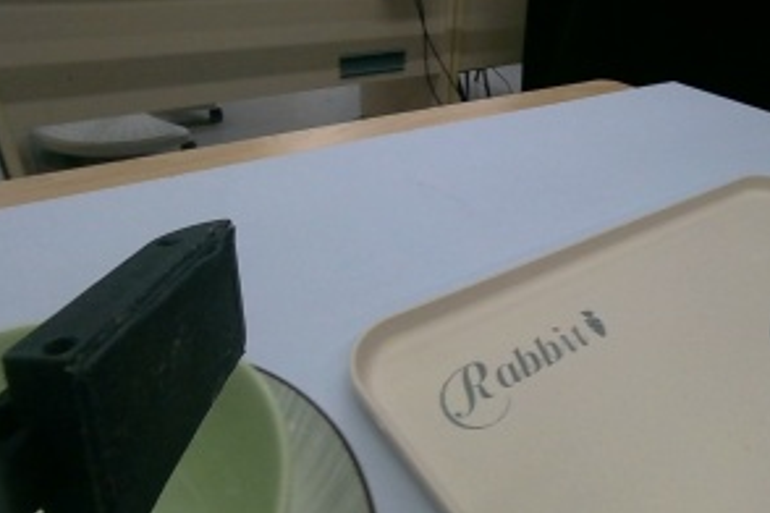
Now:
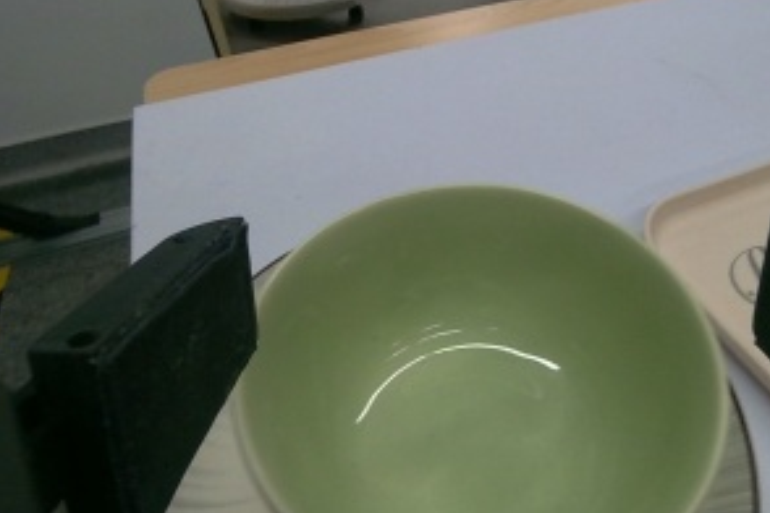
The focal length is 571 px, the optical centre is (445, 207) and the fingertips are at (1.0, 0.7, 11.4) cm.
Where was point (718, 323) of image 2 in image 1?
[411, 454]
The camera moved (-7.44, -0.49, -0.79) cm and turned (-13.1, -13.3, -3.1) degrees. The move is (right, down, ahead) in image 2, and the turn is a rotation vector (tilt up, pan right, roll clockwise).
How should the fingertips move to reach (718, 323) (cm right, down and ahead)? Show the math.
Match in image 1: (411, 454)
Lens distortion: small
Without the rotation = (411, 454) rotated by (13.1, 13.3, 3.1) degrees = (534, 313)
Shift in x = 534 - 718 = -184 px
Pixels from centre = 534 - 445 = 89 px
Depth = (focal length * move right - pixels from centre * move ahead) / shift = (571 * (-7.44) - 89 * (-0.79)) / (-184) = (-4248.24 - (-70.31)) / (-184) = -4177.93 / (-184) = 22.7 cm
Right of the camera = (x - centre x) * depth / focal length = (718 - 445) * 22.7 / 571 = 10.9 cm
Down from the camera = (y - centre y) * depth / focal length = (323 - 207) * 22.7 / 571 = 4.6 cm
Offset = (right, down, depth) - fingertips = (10.9, 4.6, 22.7) - (1.0, 0.7, 11.4) = (9.9, 3.9, 11.3) cm
Would the fingertips close on that exact spot? no
